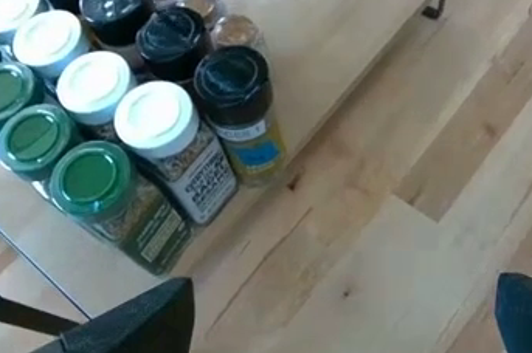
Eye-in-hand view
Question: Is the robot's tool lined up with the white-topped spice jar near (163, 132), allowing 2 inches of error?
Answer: No

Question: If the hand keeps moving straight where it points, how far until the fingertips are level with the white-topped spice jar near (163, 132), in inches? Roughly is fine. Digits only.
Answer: 7

